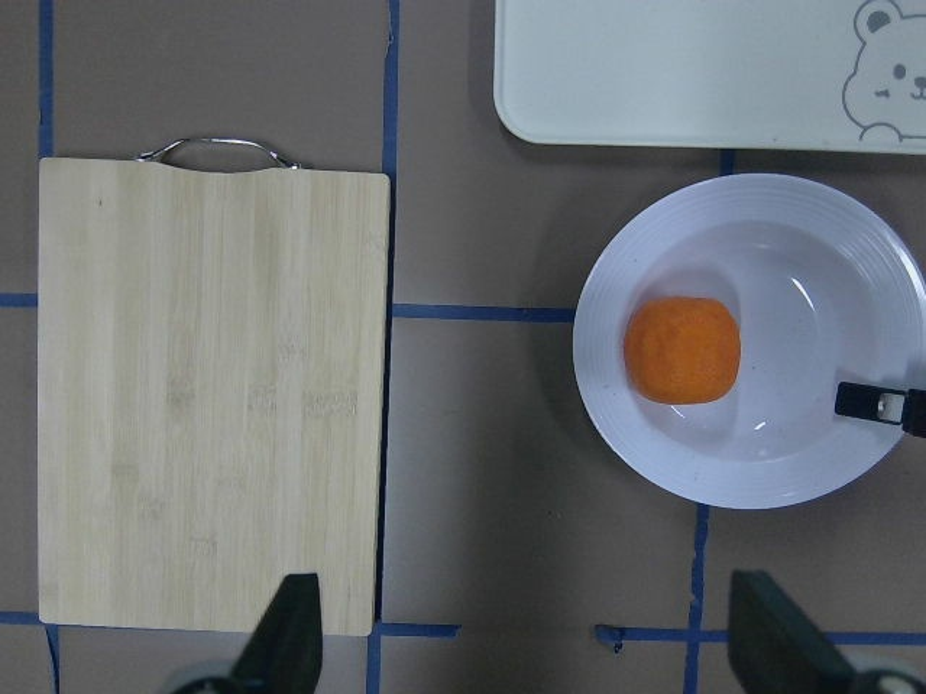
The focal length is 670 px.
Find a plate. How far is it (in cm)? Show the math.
Pixel: (809, 289)
Opposite edges: (749, 174), (749, 509)
Size in the image = 509 - 174 = 335 px
Real size ~ 23.2 cm
Depth = focal length * real size / size in the image = 670 * 23.2 / 335 = 46.4 cm
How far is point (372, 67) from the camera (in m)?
0.47
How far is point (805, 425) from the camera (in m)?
0.48
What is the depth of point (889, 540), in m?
0.50
